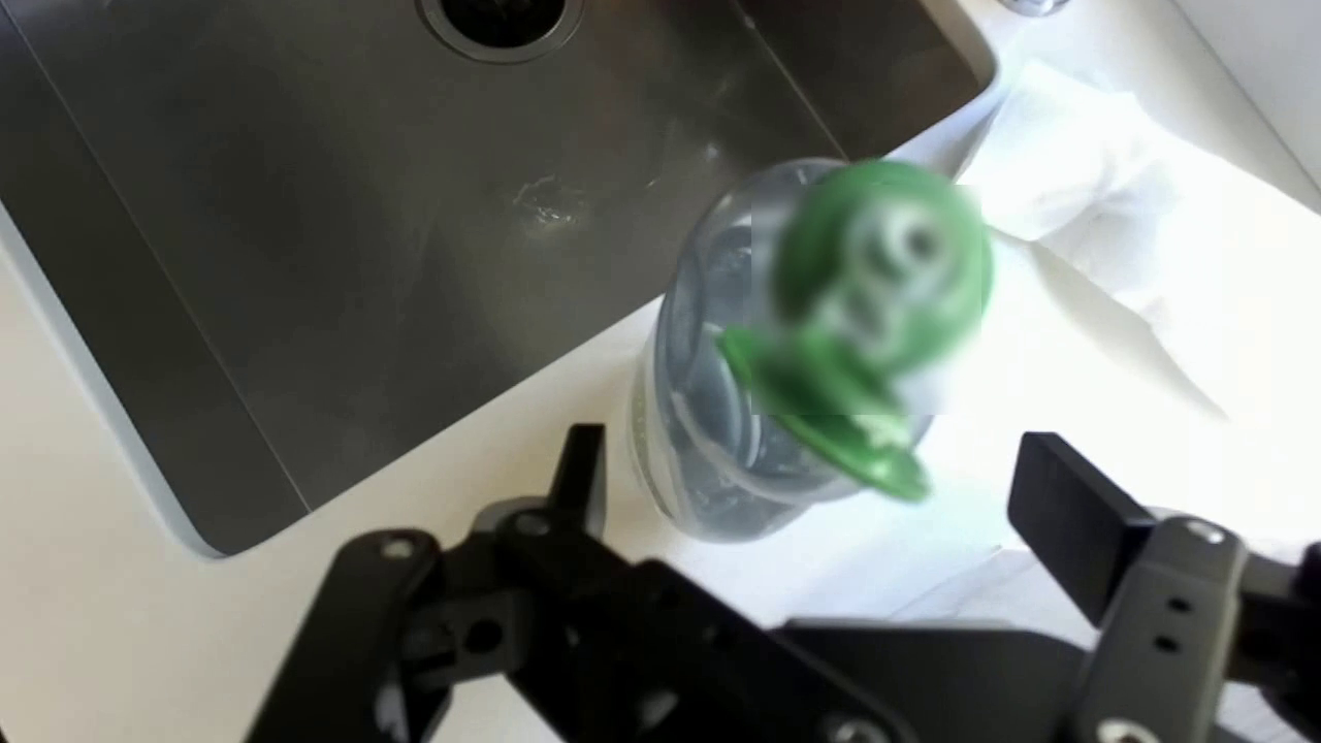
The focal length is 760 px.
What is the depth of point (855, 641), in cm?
9.3
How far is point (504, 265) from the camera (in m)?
0.499
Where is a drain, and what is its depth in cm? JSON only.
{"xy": [502, 32], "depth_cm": 53.2}
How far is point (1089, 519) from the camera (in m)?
0.131
